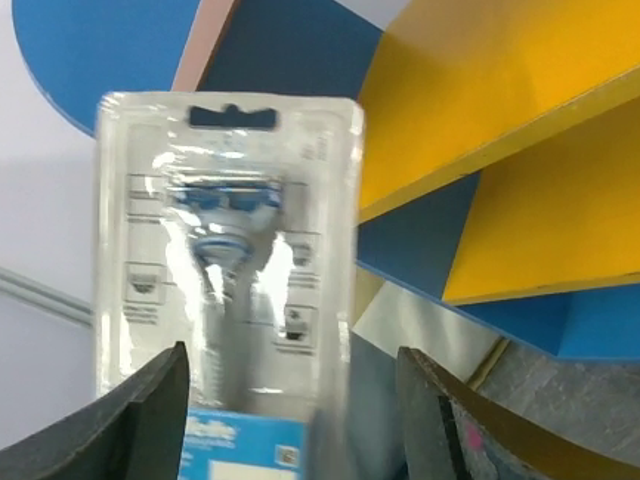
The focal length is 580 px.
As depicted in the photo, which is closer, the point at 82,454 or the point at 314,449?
the point at 82,454

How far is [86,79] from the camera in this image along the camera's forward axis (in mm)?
412

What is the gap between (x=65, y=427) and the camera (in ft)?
0.296

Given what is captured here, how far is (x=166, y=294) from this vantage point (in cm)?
22.2

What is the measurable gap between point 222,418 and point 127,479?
117mm

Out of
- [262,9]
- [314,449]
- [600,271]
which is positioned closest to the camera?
[314,449]

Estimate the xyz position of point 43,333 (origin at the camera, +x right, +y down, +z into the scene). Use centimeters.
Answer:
(-45.5, 15.3, 92.5)

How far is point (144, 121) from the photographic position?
226 millimetres

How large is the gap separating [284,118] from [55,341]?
84.8cm

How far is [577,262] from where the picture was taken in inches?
14.32

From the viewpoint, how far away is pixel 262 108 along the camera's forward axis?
223mm

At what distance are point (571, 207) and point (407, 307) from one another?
23.3 centimetres

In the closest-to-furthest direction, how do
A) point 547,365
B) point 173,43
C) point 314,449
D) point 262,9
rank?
point 314,449
point 173,43
point 262,9
point 547,365

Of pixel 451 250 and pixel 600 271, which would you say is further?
pixel 451 250

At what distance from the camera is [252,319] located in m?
0.218

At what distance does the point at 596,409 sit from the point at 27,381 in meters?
0.791

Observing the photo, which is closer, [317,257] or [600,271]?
[317,257]

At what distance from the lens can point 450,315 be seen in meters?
0.587

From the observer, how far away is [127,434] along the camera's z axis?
0.303 ft

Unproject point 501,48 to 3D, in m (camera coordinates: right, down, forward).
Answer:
(0.086, -0.091, 0.284)

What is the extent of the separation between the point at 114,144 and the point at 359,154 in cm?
9.5

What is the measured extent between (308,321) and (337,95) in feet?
1.004

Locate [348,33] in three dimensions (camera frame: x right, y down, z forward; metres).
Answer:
(0.023, -0.173, 0.498)
